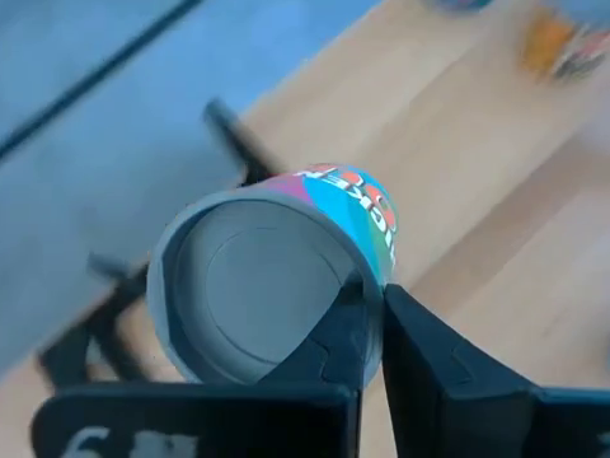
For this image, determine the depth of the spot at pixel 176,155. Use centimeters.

Around 151.3 cm.

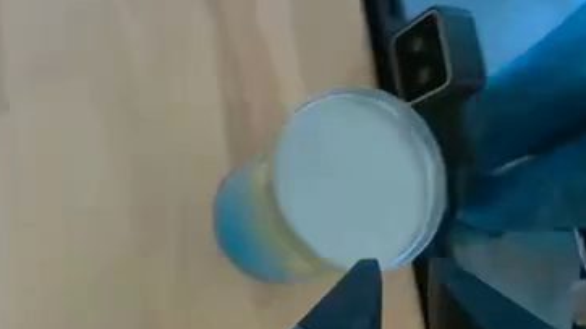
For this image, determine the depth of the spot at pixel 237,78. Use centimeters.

Around 28.8 cm.

